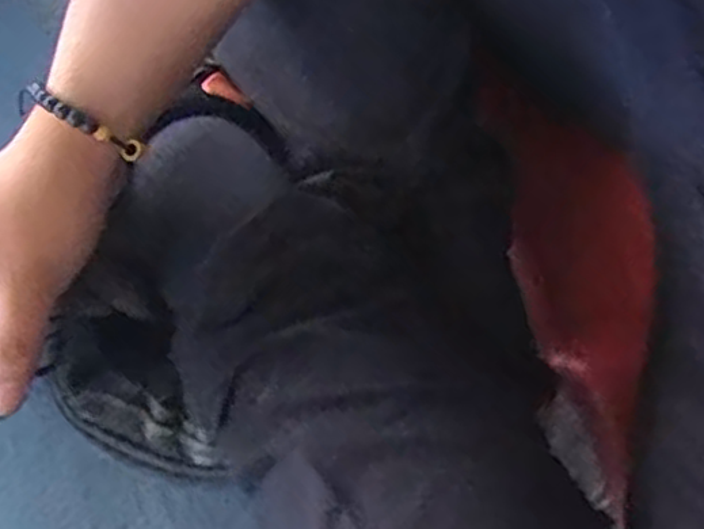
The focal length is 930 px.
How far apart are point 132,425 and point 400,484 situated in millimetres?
188

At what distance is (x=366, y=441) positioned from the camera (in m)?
0.384

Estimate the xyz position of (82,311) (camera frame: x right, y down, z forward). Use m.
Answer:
(-0.140, 0.025, 0.471)

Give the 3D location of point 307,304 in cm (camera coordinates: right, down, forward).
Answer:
(-2.1, 1.7, 41.5)

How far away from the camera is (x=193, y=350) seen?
1.391 feet

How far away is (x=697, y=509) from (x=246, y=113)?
26.4cm

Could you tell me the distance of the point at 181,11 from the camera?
383mm

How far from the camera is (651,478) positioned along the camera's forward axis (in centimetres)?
37.1

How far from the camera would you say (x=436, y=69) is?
0.472 meters

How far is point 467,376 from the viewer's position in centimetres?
41.9

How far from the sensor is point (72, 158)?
0.382 m

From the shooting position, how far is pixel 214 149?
468mm

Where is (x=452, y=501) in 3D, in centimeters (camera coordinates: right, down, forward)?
(3.5, 8.7, 37.2)

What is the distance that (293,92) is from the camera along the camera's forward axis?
0.468m

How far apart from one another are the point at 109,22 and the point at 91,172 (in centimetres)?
6.6
